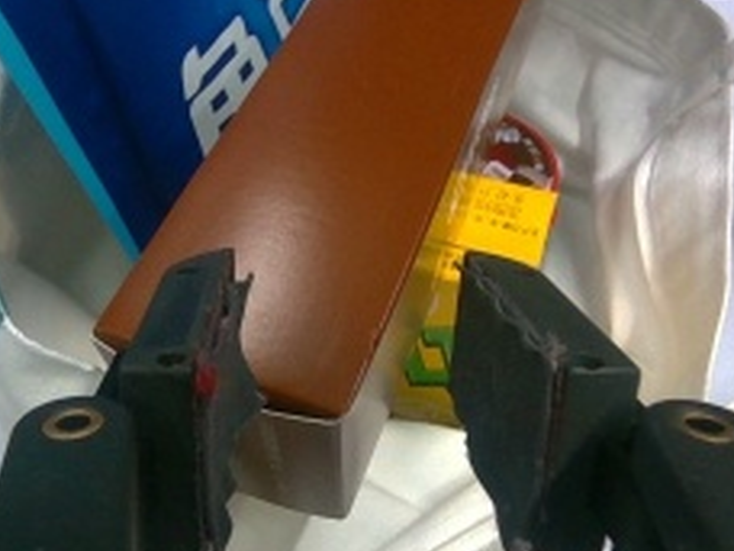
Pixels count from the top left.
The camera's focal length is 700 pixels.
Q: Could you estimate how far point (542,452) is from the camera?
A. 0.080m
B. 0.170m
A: A
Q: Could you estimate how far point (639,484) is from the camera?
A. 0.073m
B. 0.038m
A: A
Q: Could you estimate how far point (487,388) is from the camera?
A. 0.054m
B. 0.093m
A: B
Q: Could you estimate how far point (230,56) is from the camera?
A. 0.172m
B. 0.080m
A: A
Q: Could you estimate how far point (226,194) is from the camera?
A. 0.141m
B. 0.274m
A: A
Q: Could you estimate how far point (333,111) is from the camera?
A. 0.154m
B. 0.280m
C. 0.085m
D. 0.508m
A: A
